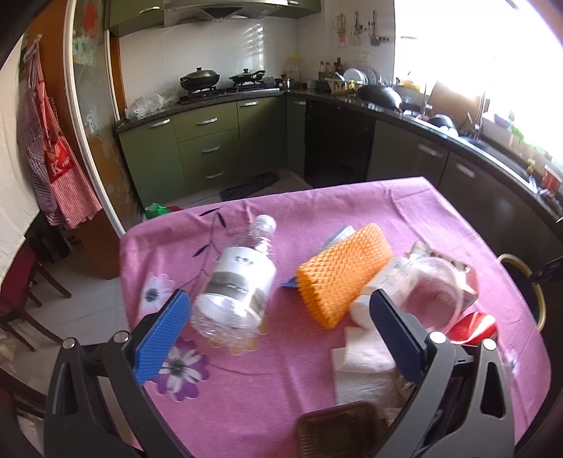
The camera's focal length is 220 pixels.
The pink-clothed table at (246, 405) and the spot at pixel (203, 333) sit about 8.3 cm from each other.
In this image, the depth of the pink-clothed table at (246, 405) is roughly 14.8 cm.
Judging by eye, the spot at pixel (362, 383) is 15.7 cm from the camera.
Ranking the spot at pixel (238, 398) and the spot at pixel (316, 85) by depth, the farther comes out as the spot at pixel (316, 85).
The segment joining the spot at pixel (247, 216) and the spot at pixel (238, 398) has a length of 24.3 cm.
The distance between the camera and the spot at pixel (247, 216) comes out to 32.0 cm.
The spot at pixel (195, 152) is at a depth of 140.0 cm.
